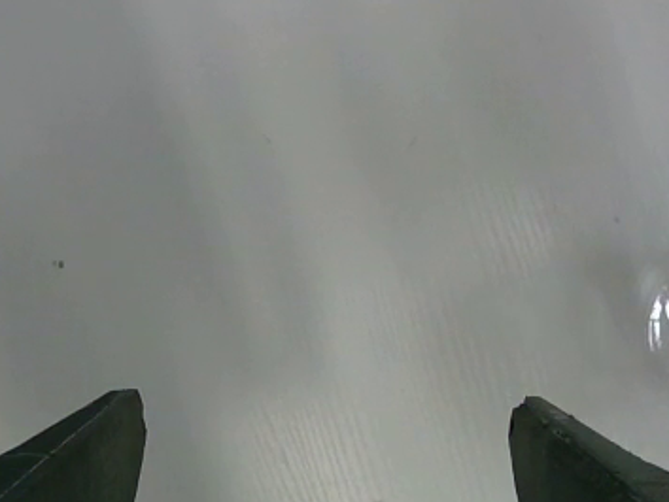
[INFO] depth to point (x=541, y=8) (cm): 37.7
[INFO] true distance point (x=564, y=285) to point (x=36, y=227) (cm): 25.5
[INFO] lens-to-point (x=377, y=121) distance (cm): 36.1
